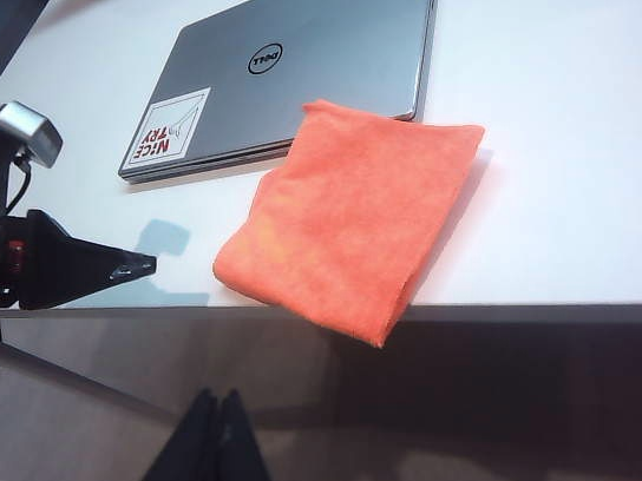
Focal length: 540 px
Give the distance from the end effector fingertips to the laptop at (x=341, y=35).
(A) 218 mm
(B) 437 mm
(B) 437 mm
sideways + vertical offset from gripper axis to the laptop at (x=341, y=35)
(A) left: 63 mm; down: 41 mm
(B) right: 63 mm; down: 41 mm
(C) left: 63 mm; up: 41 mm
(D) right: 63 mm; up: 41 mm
(B) right: 63 mm; down: 41 mm
